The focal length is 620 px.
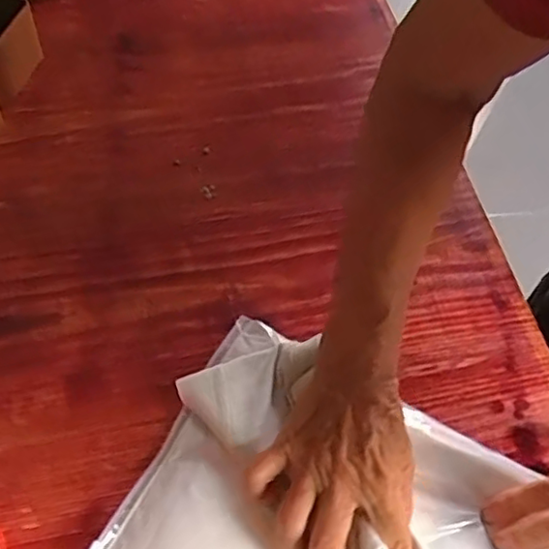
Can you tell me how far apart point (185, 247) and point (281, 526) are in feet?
0.789

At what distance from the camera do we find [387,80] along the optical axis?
35.6cm

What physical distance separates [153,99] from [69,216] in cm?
15.5

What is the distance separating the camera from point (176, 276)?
50.4 centimetres

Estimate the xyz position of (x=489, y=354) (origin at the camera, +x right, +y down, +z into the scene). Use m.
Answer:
(0.165, 0.062, 0.494)

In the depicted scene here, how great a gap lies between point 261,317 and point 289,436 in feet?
0.388

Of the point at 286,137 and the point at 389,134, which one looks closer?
the point at 389,134

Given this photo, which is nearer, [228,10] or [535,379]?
[535,379]

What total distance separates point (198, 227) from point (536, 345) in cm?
28.9

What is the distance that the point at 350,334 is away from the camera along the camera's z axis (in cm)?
39.5

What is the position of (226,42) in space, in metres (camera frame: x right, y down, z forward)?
(-0.051, -0.244, 0.653)

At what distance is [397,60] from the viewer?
35.5cm

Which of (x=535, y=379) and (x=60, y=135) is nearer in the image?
(x=535, y=379)

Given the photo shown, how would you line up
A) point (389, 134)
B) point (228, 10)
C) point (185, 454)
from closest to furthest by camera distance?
point (389, 134) → point (185, 454) → point (228, 10)

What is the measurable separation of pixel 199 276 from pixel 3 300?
6.14 inches

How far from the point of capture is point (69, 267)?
1.636 ft

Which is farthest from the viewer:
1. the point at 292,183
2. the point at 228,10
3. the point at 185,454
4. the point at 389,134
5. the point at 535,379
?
the point at 228,10

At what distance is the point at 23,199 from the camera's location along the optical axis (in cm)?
53.0

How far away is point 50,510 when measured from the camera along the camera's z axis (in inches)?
15.70

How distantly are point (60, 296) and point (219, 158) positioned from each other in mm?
195

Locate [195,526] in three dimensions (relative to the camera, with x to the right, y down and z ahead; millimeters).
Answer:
(-49, 156, 384)

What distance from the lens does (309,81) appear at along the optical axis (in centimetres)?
63.7

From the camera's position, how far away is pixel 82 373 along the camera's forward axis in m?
0.452
